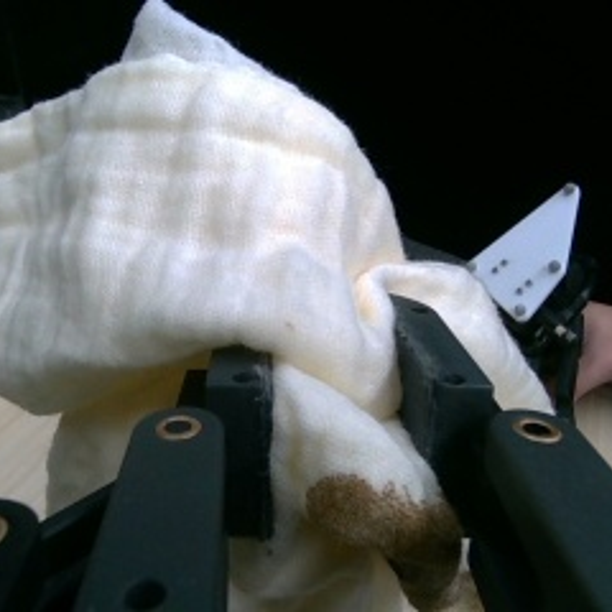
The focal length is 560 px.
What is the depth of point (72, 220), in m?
0.097
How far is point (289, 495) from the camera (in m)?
0.081
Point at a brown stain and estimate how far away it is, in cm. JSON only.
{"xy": [376, 518], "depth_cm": 7.4}
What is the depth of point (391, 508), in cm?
7.4
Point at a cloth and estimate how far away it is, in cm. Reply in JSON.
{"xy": [189, 218], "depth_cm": 9.4}
